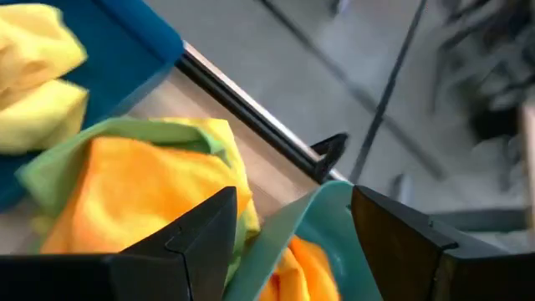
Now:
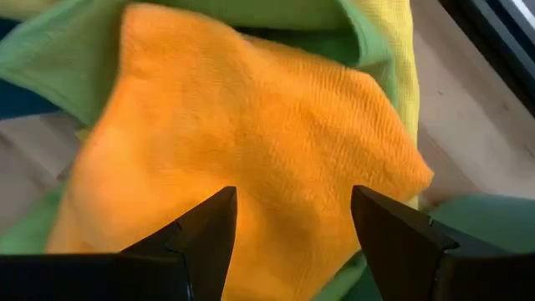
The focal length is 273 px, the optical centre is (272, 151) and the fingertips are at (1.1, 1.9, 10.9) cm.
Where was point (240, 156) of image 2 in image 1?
[163, 201]
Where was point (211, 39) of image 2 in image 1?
[140, 149]
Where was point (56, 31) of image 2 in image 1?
[52, 157]
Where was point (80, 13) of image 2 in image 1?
[71, 145]
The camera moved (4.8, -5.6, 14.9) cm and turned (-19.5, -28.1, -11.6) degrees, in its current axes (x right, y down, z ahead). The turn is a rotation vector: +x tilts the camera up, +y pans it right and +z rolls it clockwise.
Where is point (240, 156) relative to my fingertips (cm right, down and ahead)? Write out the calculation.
Match in image 1: (163, 201)
Lens distortion: small
With the camera's turn undone = (163, 201) rotated by (19.5, 28.1, 11.6) degrees = (305, 97)
Disparity in x = 305 - 240 = 65 px
Pixels from centre = 305 - 272 = 33 px
Depth = (focal length · move right - pixels from centre · move ahead) / disparity = (273 · 4.8 - 33 · 14.9) / 65 = (1310.4 - 491.7) / 65 = 818.7 / 65 = 12.6 cm
Right of the camera = (x - centre x) · depth / focal length = (240 - 272) · 12.6 / 273 = -1.5 cm
Down from the camera = (y - centre y) · depth / focal length = (156 - 151) · 12.6 / 273 = 0.2 cm
From the fingertips = (right, down, depth) - fingertips = (-1.5, 0.2, 12.6) - (1.1, 1.9, 10.9) = (-2.6, -1.7, 1.7) cm
Between the fingers? no
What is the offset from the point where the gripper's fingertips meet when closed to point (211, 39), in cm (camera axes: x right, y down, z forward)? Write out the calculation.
Match in image 1: (140, 149)
Lens distortion: small
With the camera's turn undone = (140, 149) rotated by (19.5, 28.1, 11.6) degrees = (292, 43)
Disparity in x = 292 - 211 = 81 px
Pixels from centre = 292 - 272 = 20 px
Depth = (focal length · move right - pixels from centre · move ahead) / disparity = (273 · 4.8 - 20 · 14.9) / 81 = (1310.4 - 298) / 81 = 1012.4 / 81 = 12.5 cm
Right of the camera = (x - centre x) · depth / focal length = (211 - 272) · 12.5 / 273 = -2.8 cm
Down from the camera = (y - centre y) · depth / focal length = (39 - 151) · 12.5 / 273 = -5.1 cm
From the fingertips = (right, down, depth) - fingertips = (-2.8, -5.1, 12.5) - (1.1, 1.9, 10.9) = (-3.9, -7.0, 1.6) cm
Between the fingers? no
